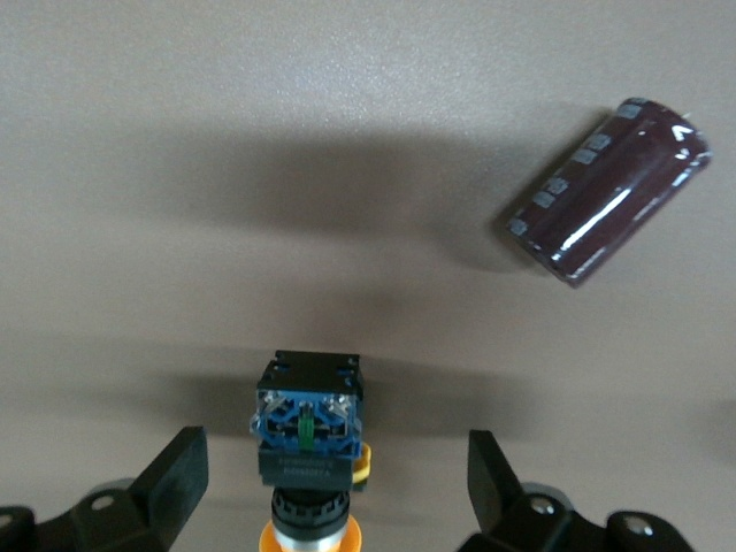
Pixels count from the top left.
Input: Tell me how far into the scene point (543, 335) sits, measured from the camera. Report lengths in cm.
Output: 16.5 cm
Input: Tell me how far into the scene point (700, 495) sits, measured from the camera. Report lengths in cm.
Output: 18.6 cm
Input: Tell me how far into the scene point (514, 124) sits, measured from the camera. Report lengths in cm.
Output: 14.2 cm
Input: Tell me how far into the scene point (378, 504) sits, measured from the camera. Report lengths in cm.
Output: 19.0 cm
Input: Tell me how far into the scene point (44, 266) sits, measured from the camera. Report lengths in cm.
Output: 16.0 cm
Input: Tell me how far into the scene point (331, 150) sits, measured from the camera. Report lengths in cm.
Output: 14.6 cm
